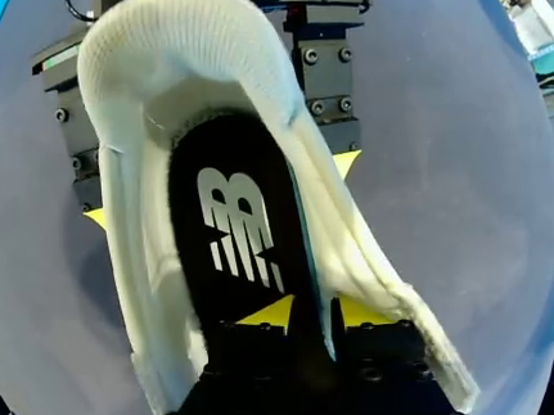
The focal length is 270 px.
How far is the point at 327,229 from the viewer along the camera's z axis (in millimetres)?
85

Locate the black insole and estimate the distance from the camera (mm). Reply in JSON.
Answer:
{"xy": [232, 226], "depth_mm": 114}

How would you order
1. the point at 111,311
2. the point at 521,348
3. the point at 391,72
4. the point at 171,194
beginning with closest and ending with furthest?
the point at 171,194 < the point at 111,311 < the point at 391,72 < the point at 521,348

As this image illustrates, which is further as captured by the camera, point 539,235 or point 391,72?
point 539,235

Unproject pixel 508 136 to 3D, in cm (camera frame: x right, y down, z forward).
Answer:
(21.9, -6.6, 18.5)

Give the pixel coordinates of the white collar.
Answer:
(153, 58)

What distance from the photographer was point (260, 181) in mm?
111

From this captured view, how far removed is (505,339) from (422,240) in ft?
0.599

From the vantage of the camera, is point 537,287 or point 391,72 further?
point 537,287

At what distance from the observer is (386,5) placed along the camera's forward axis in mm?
169

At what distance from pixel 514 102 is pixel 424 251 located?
0.203 metres

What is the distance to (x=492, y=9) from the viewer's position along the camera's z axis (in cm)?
19.0

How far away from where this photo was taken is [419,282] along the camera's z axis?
0.556 feet

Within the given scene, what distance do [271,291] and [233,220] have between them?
35 mm

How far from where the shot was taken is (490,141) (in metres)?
0.180

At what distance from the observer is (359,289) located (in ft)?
0.297

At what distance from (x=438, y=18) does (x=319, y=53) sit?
0.202 meters

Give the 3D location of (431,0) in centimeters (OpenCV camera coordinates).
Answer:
(14.2, -20.3, 17.5)

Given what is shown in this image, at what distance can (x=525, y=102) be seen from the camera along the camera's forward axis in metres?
0.191
